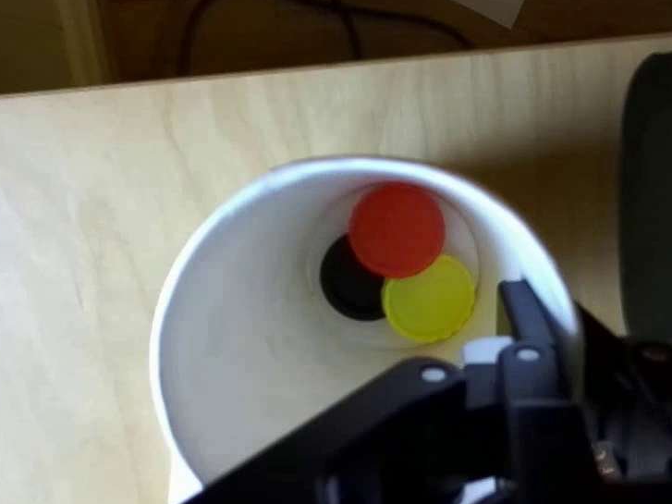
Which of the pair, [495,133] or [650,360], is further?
[495,133]

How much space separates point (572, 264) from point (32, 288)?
194 millimetres

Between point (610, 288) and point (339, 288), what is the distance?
0.331ft

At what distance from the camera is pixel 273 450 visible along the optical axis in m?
0.104

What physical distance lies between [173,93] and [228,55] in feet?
2.461

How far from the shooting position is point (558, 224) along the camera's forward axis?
0.238 metres

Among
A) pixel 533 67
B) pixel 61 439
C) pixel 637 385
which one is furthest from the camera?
pixel 61 439

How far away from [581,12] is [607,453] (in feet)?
2.998

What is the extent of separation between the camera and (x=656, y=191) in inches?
7.43

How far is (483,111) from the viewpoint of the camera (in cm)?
23.0

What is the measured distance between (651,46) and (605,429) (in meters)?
0.157

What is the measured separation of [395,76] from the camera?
22.9 centimetres

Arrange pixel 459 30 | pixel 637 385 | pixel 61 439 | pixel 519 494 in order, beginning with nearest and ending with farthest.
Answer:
pixel 519 494 < pixel 637 385 < pixel 61 439 < pixel 459 30

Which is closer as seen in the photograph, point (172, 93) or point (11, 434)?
point (172, 93)

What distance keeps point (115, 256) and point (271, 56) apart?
74.2 cm

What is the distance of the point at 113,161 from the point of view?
0.796ft

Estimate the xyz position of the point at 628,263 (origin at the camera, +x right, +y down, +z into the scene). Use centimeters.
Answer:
(8.6, 0.3, 19.1)

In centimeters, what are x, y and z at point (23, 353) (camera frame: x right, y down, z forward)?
(-11.2, 3.7, 26.3)

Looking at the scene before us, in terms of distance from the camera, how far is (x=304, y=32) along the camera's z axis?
0.932m

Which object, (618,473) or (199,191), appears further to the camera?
(199,191)

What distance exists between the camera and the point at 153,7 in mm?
946

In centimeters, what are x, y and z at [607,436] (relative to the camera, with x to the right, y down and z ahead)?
(4.9, 3.4, 11.9)

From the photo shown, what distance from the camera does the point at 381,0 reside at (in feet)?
2.994
